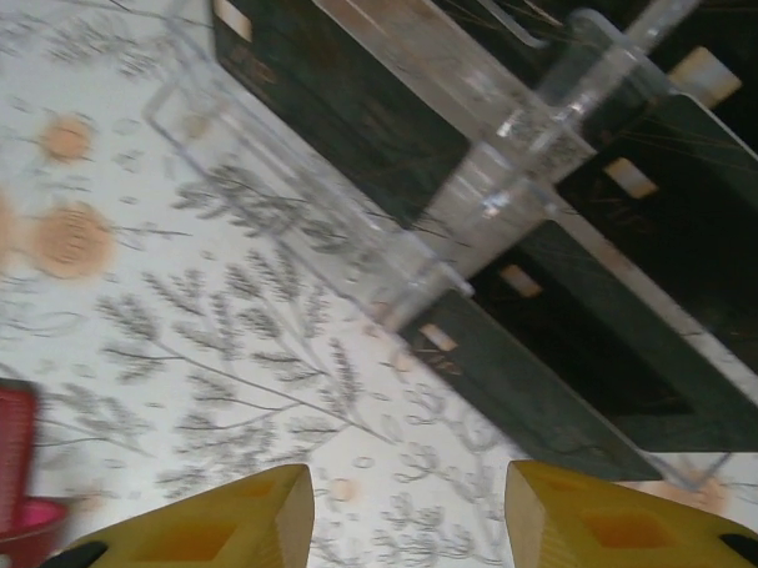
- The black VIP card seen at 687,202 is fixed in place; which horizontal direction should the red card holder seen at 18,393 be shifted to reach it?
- Right.
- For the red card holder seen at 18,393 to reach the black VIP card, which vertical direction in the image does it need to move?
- Up.
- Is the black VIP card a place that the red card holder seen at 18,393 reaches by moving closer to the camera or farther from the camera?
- Closer.
